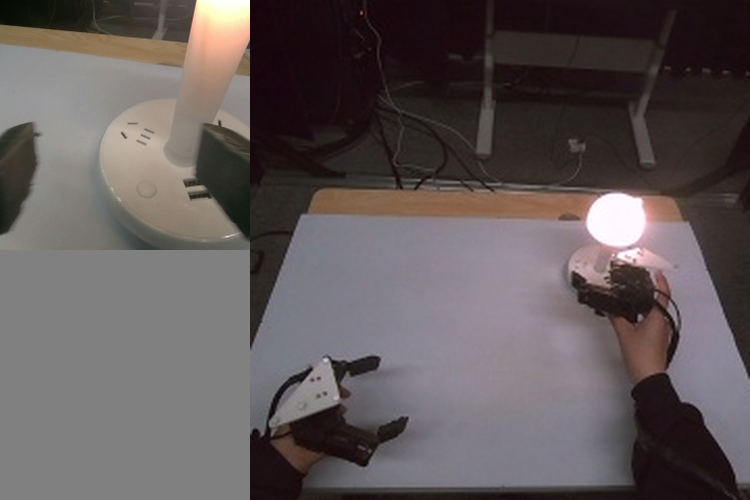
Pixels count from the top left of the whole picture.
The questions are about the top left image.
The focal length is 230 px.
* **the round button seen at (146,188) physical width:** 0.012 m
* **camera depth of the round button seen at (146,188):** 0.142 m
